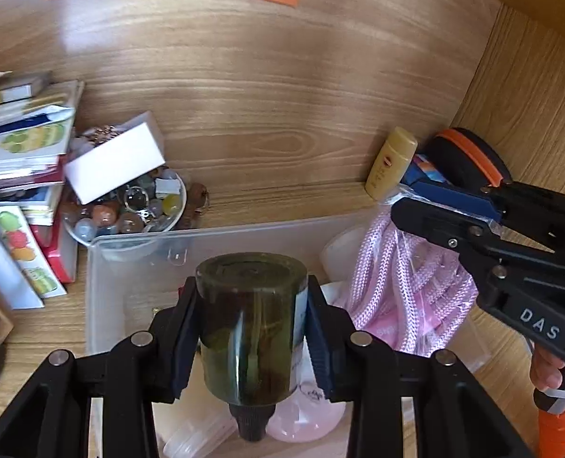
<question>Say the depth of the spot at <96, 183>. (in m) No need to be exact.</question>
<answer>0.17 m, roughly.</answer>
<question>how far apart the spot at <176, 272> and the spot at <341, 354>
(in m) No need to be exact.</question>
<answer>roughly 0.18 m</answer>
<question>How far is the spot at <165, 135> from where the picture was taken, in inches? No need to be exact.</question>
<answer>I'd estimate 10 in.</answer>
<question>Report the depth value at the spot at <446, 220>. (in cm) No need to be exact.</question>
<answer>Approximately 12 cm.</answer>
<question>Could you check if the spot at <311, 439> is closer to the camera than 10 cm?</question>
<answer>no</answer>
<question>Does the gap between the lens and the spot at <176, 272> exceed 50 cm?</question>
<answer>no</answer>
